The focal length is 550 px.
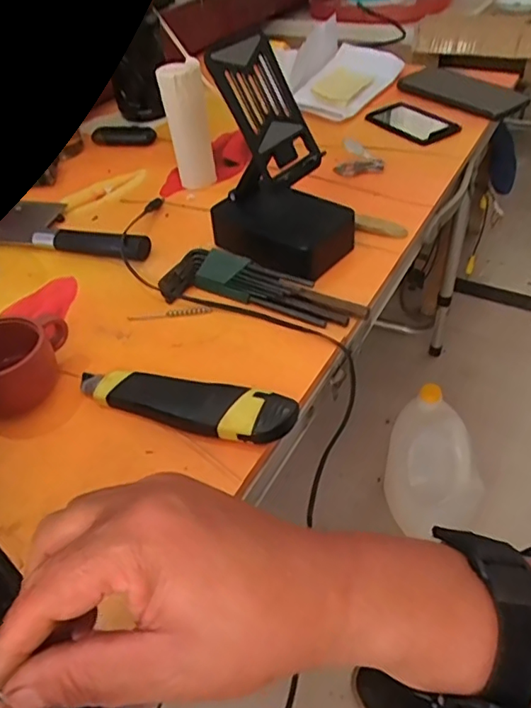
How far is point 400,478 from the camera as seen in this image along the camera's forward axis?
2.649ft

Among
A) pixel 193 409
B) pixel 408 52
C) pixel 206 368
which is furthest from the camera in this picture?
pixel 408 52

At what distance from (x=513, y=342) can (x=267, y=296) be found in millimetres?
871

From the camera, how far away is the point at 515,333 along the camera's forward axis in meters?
1.169

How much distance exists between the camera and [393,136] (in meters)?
0.656

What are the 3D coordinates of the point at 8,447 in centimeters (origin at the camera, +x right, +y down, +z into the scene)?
(-17.6, 6.4, 37.6)

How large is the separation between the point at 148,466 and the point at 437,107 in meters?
0.587

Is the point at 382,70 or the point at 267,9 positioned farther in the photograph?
the point at 267,9

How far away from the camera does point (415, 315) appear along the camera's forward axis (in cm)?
125.7

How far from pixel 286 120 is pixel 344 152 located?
19.7 cm

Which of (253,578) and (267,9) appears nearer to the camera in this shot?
(253,578)

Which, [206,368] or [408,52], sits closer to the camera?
[206,368]

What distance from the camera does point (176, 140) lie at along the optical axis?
1.920 ft

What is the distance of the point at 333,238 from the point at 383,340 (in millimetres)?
675

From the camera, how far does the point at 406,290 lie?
1318 mm

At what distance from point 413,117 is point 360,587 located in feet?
2.086

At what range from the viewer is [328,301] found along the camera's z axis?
0.453 metres

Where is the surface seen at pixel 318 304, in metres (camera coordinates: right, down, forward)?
(0.043, -0.041, 0.452)

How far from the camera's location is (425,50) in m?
0.854

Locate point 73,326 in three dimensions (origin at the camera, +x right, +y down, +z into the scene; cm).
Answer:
(-16.2, -2.3, 46.6)

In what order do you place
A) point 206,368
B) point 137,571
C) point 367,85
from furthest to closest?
point 367,85
point 206,368
point 137,571

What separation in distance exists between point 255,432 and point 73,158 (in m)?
0.511

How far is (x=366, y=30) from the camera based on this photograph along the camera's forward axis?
3.274 ft
